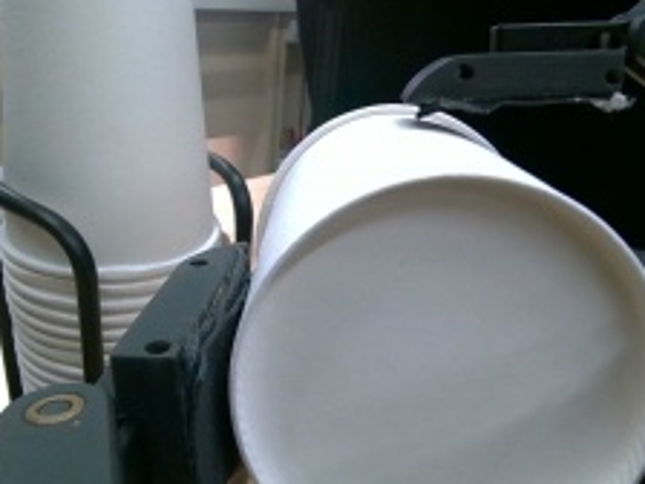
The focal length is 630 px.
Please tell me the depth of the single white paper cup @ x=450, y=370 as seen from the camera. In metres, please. 0.081 m
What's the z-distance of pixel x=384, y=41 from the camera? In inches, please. 51.4 in
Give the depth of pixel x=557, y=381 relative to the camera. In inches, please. 3.2 in
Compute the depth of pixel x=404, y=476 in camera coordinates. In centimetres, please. 8.2 cm
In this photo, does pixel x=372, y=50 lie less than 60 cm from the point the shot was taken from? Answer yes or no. no
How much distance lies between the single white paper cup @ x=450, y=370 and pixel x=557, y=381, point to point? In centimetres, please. 1.4 cm
